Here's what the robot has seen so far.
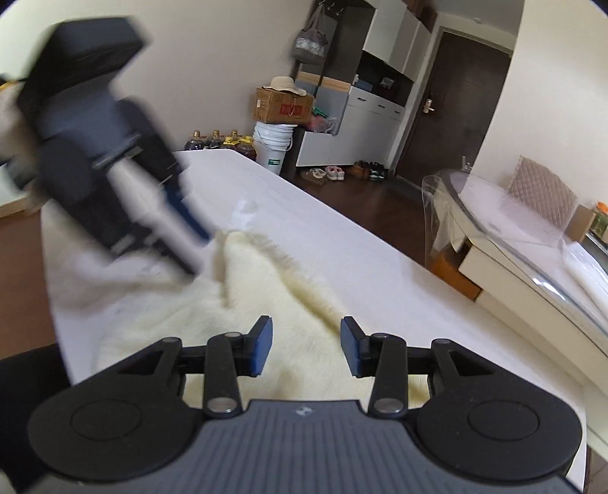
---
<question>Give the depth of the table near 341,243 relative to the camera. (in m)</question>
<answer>About 0.38 m</answer>
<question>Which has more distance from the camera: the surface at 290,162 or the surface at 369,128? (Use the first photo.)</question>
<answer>The surface at 369,128</answer>
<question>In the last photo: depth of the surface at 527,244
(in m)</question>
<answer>About 0.36 m</answer>
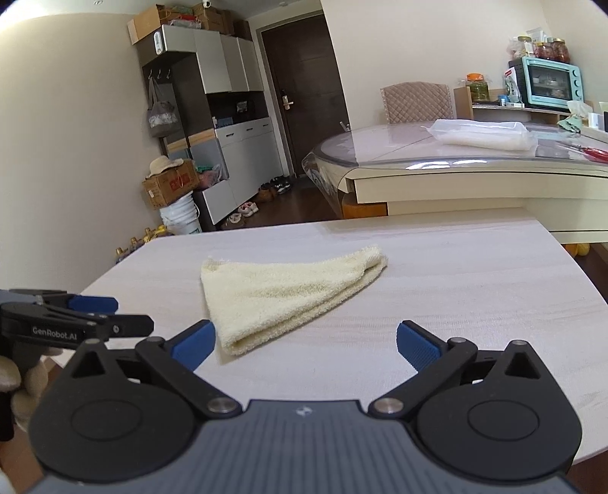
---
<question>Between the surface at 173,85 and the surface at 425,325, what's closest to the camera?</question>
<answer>The surface at 425,325</answer>
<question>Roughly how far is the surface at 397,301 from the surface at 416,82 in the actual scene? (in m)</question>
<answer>About 1.63 m</answer>
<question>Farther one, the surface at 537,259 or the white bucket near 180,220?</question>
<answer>The white bucket near 180,220</answer>
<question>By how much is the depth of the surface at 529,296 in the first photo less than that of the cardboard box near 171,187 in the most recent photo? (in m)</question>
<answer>1.67 m</answer>
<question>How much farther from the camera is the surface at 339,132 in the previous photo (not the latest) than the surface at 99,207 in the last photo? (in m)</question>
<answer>0.77 m</answer>
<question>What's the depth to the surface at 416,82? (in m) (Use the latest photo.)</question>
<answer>About 1.34 m</answer>
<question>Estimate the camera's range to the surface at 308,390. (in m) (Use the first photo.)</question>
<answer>About 0.18 m</answer>
